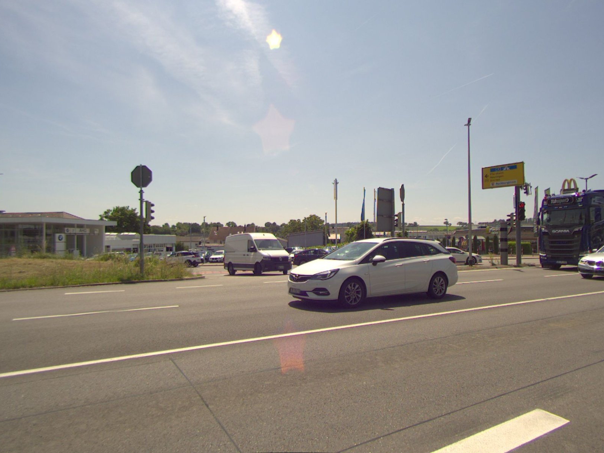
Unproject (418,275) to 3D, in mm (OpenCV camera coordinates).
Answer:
(2789, 1121, 8919)

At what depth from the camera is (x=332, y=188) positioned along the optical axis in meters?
59.4

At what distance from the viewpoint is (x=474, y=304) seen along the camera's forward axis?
7.87 meters

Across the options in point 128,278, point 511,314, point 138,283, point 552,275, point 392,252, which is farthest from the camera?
point 552,275

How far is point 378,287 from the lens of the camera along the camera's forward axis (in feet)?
27.2

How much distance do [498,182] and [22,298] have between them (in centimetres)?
2516

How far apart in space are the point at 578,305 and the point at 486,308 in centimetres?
208

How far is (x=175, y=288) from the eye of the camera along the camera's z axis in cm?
1068

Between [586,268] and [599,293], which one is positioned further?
[586,268]

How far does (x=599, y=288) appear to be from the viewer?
1058 centimetres

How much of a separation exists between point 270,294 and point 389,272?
2.97 metres

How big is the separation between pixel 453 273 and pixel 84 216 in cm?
6390

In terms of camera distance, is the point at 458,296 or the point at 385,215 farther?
the point at 385,215

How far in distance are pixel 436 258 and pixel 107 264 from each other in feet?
49.4

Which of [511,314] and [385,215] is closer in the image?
[511,314]

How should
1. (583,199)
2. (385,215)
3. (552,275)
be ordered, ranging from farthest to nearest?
(385,215)
(583,199)
(552,275)

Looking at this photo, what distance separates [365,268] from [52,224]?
67913mm

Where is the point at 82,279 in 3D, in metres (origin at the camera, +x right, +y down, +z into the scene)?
(-7.50, 1.72, 12.59)

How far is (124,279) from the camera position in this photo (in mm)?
13625

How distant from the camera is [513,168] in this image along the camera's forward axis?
929 inches

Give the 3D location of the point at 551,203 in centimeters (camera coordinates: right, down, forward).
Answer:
(1328, -118, 1999)

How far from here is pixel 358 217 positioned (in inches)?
1773

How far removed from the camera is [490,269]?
1777 centimetres
